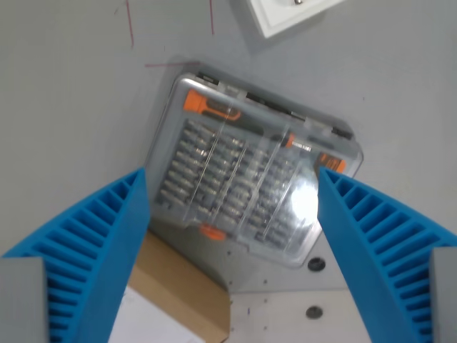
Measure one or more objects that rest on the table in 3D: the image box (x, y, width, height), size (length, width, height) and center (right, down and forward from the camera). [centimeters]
1. clear plastic screwdriver kit: [146, 74, 217, 193], [16.7, 13.7, 2.5], [1.5, 0.1, 38.6] cm

